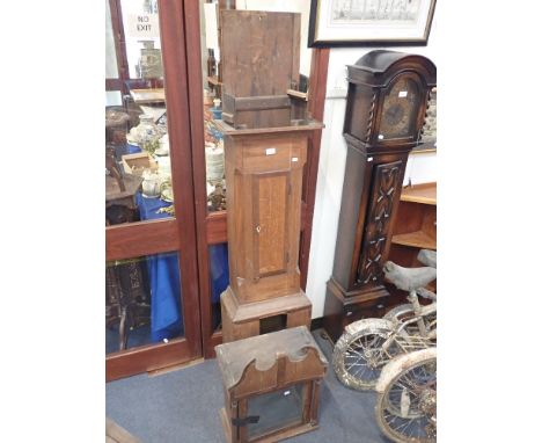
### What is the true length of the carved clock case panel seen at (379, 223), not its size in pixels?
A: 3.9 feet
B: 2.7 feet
B: 2.7 feet

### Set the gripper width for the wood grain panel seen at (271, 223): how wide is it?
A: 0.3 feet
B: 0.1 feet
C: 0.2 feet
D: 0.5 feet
D: 0.5 feet

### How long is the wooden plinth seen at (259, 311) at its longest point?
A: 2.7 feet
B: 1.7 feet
B: 1.7 feet

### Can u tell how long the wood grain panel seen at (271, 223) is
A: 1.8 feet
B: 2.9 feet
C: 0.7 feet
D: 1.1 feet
A: 1.8 feet

